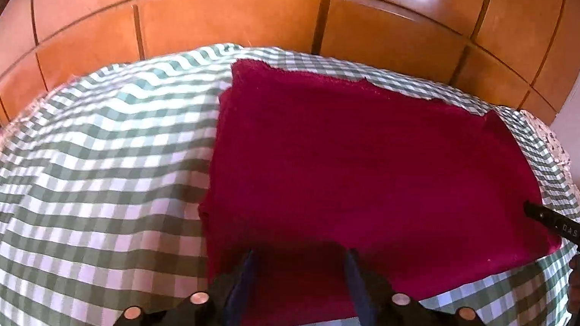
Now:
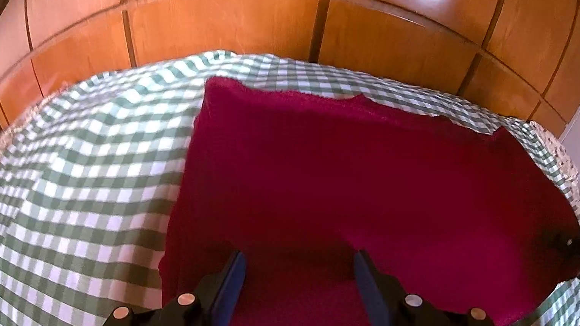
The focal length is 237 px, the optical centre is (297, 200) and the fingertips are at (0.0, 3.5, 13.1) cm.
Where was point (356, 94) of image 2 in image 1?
[359, 79]
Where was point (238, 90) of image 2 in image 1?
[263, 70]
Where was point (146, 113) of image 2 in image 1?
[168, 92]
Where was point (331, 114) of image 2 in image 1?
[344, 93]
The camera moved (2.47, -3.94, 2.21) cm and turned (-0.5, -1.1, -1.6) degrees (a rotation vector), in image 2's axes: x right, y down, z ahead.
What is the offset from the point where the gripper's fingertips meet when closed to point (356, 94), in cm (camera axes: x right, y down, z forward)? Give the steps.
Same point in image 1: (359, 79)
Lens distortion: too large to triangulate
Depth by eye ~ 29.4 cm
Right of the camera ~ 8.1 cm
Down from the camera ~ -14.5 cm
Offset = (right, down, depth) - fingertips = (8.1, -14.5, 29.4) - (0.0, 3.5, 13.1) = (8.1, -18.0, 16.3) cm
Between the fingers? no
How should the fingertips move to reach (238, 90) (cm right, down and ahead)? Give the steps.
Same point in image 1: (263, 70)
Lens distortion: large, but it mostly cancels out here
Without the rotation = (263, 70) rotated by (0.5, 1.1, 1.6) degrees = (271, 67)
Disparity in x = 271 - 238 = 33 px
Pixels from centre = 271 - 297 = -26 px
Depth = (focal length * move right - pixels from centre * move ahead) / disparity = (237 * 2.47 - (-26) * 2.21) / 33 = (585.39 - (-57.46)) / 33 = 642.85 / 33 = 19.5 cm
Right of the camera ~ -5.4 cm
Down from the camera ~ -10.1 cm
Offset = (right, down, depth) - fingertips = (-5.4, -10.1, 19.5) - (0.0, 3.5, 13.1) = (-5.4, -13.6, 6.4) cm
Between the fingers? no
